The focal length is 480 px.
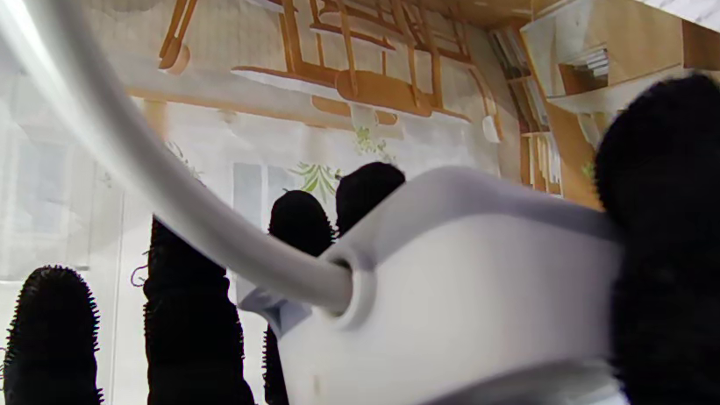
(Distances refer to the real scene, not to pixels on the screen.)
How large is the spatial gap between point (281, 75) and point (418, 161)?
244mm

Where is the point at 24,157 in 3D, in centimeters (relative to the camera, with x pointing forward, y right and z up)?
(44.8, -33.5, 4.5)

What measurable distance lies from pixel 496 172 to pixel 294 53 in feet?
1.34

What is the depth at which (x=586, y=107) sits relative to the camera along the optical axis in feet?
3.70

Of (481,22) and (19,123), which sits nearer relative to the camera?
(19,123)

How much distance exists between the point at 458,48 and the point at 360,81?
0.919ft

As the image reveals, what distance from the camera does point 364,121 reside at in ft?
2.29

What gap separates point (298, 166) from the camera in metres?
0.61

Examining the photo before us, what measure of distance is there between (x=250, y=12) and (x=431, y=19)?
384 millimetres

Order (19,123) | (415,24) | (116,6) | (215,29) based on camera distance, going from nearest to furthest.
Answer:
(19,123)
(116,6)
(215,29)
(415,24)

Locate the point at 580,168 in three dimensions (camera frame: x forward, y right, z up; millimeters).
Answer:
(1013, 442, 69)

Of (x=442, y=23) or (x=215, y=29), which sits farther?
(x=442, y=23)

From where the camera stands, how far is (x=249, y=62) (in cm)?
61.4

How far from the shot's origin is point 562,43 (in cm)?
112.4

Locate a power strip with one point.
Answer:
(119, 131)

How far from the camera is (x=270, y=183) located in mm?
585

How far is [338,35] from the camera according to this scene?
28.28 inches

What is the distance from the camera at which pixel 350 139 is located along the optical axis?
2.207 ft
